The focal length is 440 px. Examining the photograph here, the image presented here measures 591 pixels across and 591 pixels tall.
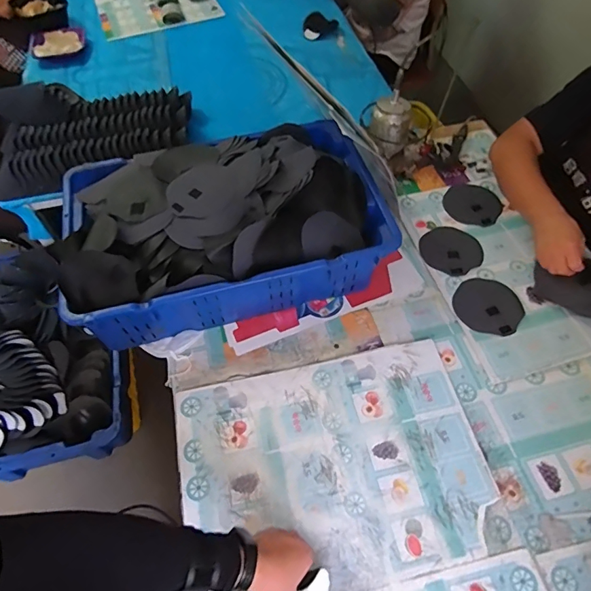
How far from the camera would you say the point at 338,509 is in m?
0.745

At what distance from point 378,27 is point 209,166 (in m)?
1.337

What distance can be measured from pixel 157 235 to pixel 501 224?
0.829 m

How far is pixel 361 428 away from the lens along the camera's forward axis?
2.702 ft

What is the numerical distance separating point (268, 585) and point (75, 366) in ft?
2.744

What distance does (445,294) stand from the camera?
38.94 inches

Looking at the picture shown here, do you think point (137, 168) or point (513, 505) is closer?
point (513, 505)

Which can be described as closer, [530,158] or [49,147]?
[530,158]

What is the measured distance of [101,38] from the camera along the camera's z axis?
1646 mm

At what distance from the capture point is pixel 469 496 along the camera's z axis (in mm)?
752

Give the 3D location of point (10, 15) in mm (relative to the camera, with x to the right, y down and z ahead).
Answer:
(-1299, -1274, 1986)

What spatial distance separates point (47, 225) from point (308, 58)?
3.543 feet

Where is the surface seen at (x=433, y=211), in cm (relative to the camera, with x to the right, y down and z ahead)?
(35.5, -21.7, 112.6)

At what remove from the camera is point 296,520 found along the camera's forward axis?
0.738 meters

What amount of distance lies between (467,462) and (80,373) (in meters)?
0.942

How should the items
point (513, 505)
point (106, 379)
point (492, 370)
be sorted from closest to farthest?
point (513, 505) < point (492, 370) < point (106, 379)

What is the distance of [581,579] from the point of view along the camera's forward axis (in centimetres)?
69.1

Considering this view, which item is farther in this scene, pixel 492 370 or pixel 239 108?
pixel 239 108

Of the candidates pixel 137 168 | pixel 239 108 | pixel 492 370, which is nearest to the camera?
pixel 492 370

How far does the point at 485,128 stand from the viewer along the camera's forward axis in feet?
4.360

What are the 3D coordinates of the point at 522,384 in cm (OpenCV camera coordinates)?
(45.1, 17.8, 86.7)

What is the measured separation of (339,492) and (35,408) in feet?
2.552

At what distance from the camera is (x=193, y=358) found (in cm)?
92.6
